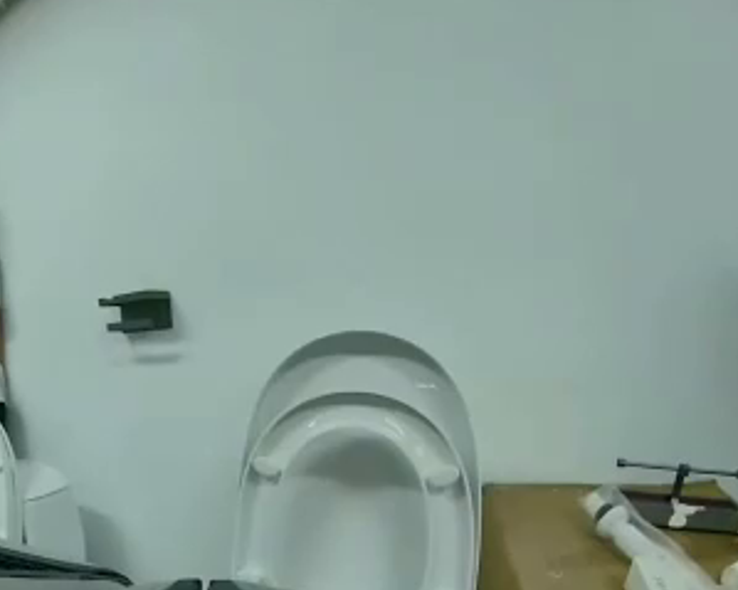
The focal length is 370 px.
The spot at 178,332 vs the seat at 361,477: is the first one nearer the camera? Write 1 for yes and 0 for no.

0

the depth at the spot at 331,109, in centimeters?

The depth is 87.4cm.

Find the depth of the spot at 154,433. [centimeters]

About 84.6cm from the camera.

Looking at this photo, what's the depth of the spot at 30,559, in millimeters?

66mm or so.

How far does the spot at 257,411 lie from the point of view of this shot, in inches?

I'd say 21.7in.

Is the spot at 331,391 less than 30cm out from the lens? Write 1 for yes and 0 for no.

0

